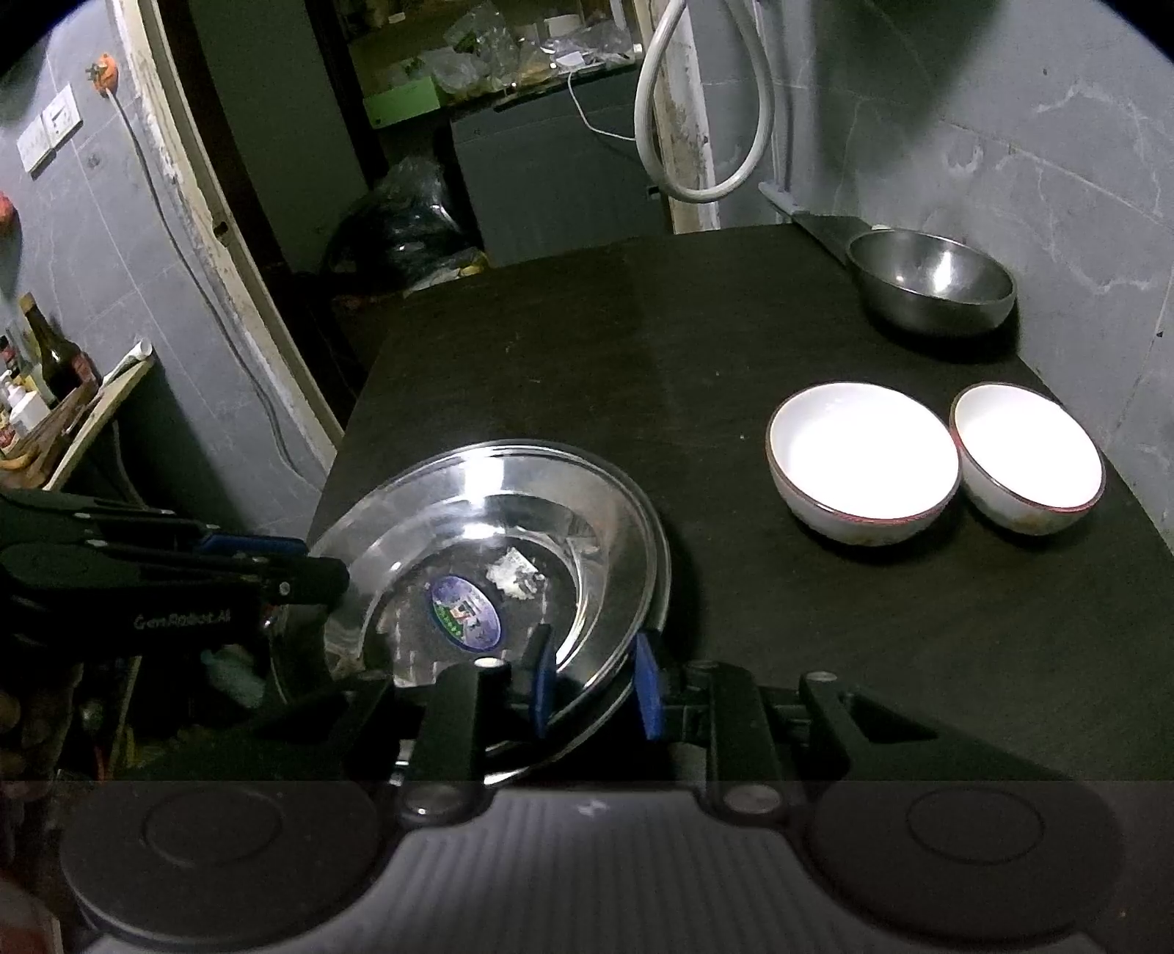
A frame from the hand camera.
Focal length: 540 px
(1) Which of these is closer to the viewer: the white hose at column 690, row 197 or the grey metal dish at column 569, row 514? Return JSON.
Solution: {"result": "grey metal dish"}
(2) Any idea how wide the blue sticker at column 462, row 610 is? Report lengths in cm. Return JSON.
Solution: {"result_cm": 2.1}
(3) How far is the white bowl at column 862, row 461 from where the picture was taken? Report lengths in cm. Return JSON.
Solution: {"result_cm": 21.7}
